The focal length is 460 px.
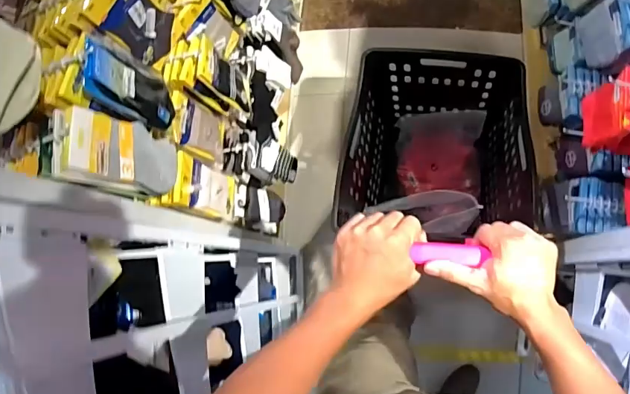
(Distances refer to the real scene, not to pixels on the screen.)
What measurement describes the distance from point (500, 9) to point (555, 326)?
5.179 feet

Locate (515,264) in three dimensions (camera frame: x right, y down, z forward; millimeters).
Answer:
(203, 64, 431)

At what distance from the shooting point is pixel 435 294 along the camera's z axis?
1465mm

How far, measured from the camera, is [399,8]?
163.3cm

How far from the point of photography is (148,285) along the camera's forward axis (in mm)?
683

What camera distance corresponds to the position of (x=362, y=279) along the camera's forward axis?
0.46m

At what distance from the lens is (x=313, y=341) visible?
42.7 cm

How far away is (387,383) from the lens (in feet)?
2.11

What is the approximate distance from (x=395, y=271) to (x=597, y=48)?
2.504 feet

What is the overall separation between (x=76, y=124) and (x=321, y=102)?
1.21 metres

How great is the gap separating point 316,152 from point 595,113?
1.00 meters

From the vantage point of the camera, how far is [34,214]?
0.42 meters

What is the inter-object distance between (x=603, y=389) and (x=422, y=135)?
41.18 inches

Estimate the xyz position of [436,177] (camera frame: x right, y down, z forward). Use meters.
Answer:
(0.349, -0.061, 1.300)

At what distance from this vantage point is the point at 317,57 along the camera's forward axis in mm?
1721

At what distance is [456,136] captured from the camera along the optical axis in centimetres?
128.8

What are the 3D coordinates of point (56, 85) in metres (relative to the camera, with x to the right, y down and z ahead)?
(-0.361, -0.173, 0.548)
